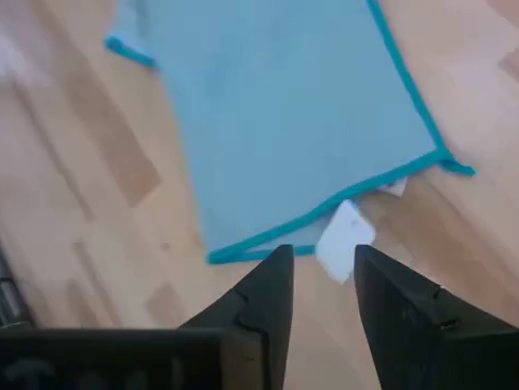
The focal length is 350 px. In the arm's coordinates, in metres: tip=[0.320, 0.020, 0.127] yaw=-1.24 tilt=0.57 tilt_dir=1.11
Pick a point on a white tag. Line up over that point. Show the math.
White tag: pixel (349, 231)
Spot straight below the gripper: (389, 232)
Offset right in the image ≈ -0.023 m
Offset up in the image ≈ 0.000 m
Image right, in the arm's axes = (cos(yaw), sin(yaw)) = (cos(-1.24), sin(-1.24)) = (0.325, -0.946)
Image up, in the arm's axes = (-sin(yaw), cos(yaw)) = (0.946, 0.325)
Move = offset right · image right + offset up · image up = -0.023 · (0.325, -0.946) + 0.000 · (0.946, 0.325) = (-0.007, 0.022) m
Goal = tip + move = (0.320, 0.020) + (-0.007, 0.022) = (0.313, 0.042) m
Distance to move = √((-0.007)² + 0.022²) = 0.023 m
Lined up already (within 0.02 m)? 0.023 ≥ 0.02, so no
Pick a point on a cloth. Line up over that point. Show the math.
Cloth: pixel (308, 129)
Spot straight below the gripper: (389, 232)
Offset right in the image ≈ -0.058 m
Offset up in the image ≈ 0.073 m
Image right, in the arm's axes = (cos(yaw), sin(yaw)) = (cos(-1.24), sin(-1.24)) = (0.325, -0.946)
Image up, in the arm's axes = (-sin(yaw), cos(yaw)) = (0.946, 0.325)
Move = offset right · image right + offset up · image up = -0.058 · (0.325, -0.946) + 0.073 · (0.946, 0.325) = (0.050, 0.079) m
Goal = tip + move = (0.320, 0.020) + (0.050, 0.079) = (0.370, 0.099) m
Distance to move = √(0.050² + 0.079²) = 0.093 m
Lined up already (within 0.02 m)? 0.093 ≥ 0.02, so no
